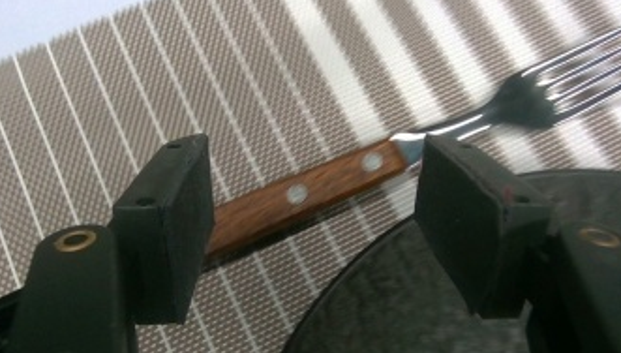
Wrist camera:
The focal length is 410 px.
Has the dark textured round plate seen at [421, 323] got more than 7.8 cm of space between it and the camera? yes
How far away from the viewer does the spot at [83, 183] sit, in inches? about 7.9 in
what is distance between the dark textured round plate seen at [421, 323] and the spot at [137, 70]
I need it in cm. about 19.0 cm
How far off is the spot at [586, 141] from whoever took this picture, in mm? about 208 mm
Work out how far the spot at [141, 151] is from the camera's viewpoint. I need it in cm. about 20.5 cm
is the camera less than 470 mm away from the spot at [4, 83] yes
